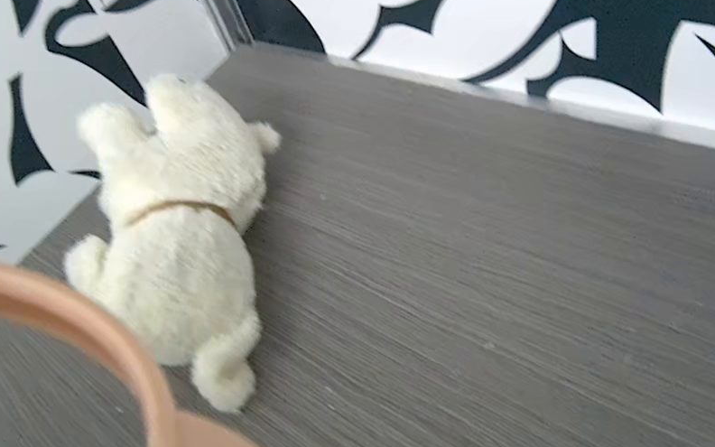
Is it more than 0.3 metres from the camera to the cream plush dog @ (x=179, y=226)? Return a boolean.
true
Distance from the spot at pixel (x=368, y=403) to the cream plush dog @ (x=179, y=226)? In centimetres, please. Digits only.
17.7
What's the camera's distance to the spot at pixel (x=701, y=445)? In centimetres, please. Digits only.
34.0
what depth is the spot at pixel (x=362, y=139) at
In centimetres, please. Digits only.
58.3
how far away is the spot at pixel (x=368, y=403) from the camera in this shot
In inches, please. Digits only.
16.3
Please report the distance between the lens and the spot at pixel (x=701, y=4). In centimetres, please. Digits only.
43.0
